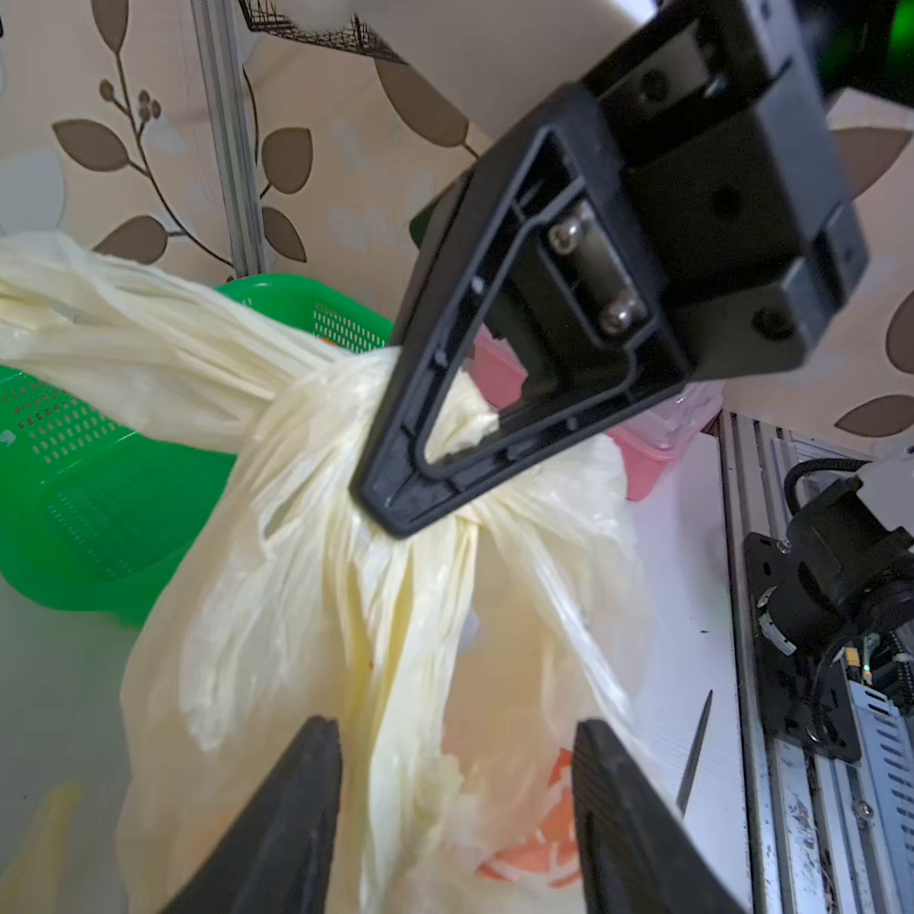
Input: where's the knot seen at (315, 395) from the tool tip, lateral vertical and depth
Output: Left 3.0cm, up 5.0cm, forward 3.8cm
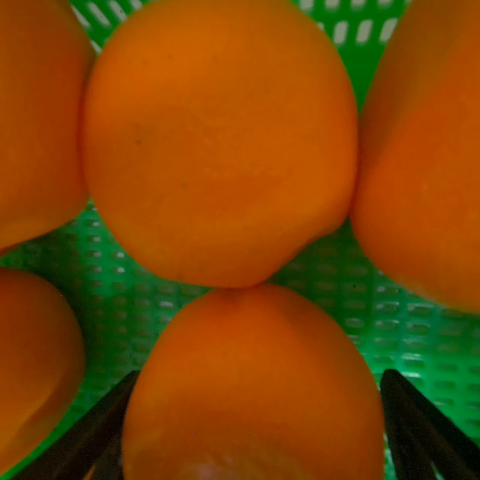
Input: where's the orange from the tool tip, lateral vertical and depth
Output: Left 0.9cm, up 7.9cm, back 0.5cm
